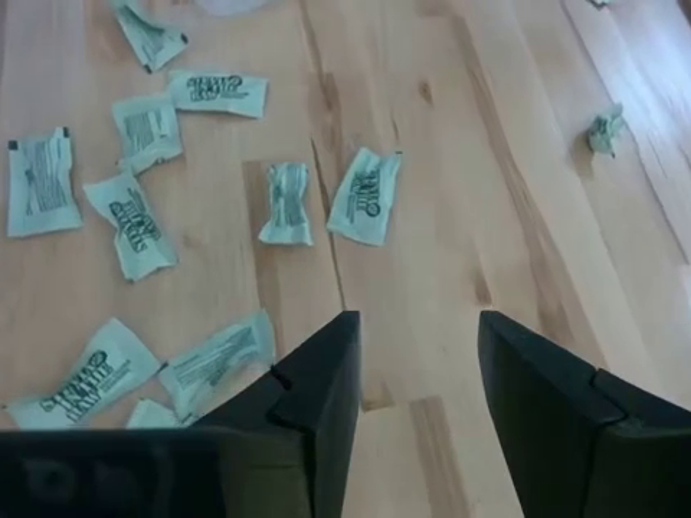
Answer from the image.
- Would the stray packet at (205, 91) be too far for the gripper if its fingertips can move just 60 cm?
- no
- From the pale green packet at (45, 213), is the gripper toward the left or right edge of the image?
- right
- Compared with the stray packet at (205, 91), is the pale green packet at (45, 213) down or up in the picture?
- down
